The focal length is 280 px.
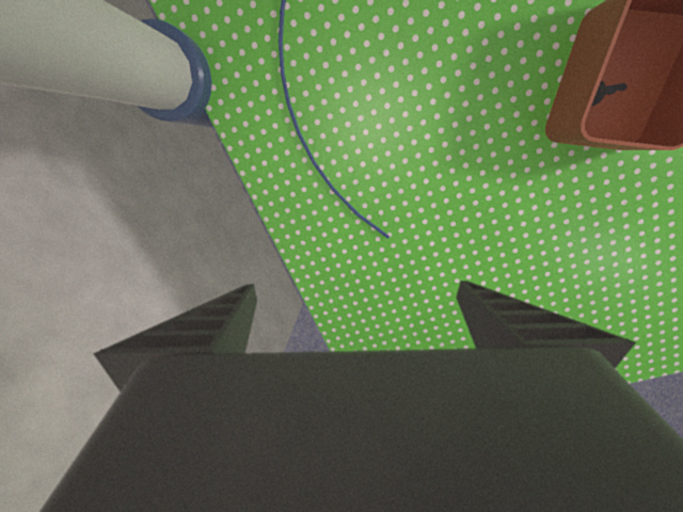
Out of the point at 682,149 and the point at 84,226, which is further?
the point at 84,226

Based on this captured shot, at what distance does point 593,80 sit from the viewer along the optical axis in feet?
0.786

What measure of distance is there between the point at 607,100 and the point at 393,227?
0.244 meters

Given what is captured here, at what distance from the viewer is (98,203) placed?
469 mm

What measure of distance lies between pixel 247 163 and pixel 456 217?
10.04 inches

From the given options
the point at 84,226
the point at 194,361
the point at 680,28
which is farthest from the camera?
the point at 84,226

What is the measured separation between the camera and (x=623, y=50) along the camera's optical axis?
267mm

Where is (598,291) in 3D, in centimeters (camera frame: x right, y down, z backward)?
(32.4, 4.5, -35.7)

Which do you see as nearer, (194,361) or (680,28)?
(194,361)

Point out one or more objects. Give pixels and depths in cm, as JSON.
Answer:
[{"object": "key", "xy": [606, 91], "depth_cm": 27.7}, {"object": "bin", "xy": [631, 64], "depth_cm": 27.1}]

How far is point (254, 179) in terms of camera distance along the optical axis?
0.338 m

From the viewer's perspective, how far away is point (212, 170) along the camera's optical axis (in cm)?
84.5

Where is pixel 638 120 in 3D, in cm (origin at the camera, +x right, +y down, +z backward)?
(30.1, -13.8, -28.6)

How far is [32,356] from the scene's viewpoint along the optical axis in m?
0.327

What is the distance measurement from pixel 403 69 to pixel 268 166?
0.177 meters

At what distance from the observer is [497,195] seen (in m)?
0.325

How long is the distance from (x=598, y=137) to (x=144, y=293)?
0.667 meters

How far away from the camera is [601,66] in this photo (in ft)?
0.767
